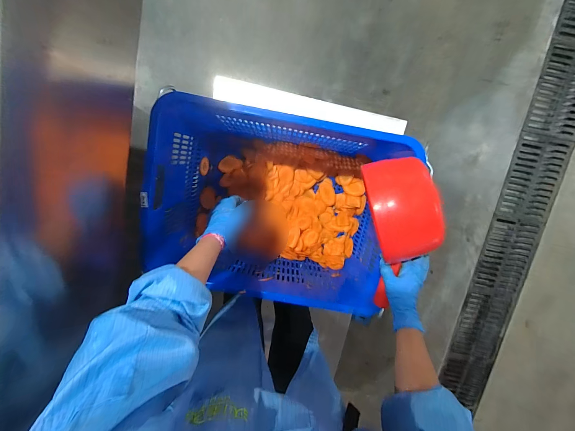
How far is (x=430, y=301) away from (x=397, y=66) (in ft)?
5.822

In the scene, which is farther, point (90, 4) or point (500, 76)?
point (500, 76)

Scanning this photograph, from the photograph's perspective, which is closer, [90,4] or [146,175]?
[90,4]

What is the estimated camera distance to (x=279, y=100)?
1.207m

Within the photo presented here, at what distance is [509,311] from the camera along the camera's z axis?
2163 mm

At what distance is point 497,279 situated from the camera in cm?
208.7

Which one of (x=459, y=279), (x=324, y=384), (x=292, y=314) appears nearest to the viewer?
(x=324, y=384)

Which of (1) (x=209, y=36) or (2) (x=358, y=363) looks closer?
(1) (x=209, y=36)

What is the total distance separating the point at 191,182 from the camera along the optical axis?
820mm

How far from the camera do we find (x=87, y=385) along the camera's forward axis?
26.0 cm

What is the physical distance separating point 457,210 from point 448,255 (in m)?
0.363

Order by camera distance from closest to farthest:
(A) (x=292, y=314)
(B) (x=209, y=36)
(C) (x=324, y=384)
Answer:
1. (C) (x=324, y=384)
2. (A) (x=292, y=314)
3. (B) (x=209, y=36)

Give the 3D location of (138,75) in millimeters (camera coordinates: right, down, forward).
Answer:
(-997, -933, 1819)

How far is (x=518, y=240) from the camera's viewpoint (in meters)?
2.071

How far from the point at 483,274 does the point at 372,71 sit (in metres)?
1.717

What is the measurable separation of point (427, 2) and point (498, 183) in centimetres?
128.2

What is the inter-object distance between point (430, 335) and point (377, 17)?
2.369 meters

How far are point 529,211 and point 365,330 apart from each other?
1533mm

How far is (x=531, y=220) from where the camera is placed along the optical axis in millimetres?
2022

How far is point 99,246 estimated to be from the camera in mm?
540

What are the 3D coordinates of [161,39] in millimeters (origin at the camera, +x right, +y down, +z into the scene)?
(-844, -1180, 1821)

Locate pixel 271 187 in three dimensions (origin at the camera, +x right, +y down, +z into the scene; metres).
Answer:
(-0.049, -0.089, 0.857)

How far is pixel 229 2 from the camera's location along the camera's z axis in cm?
177.3
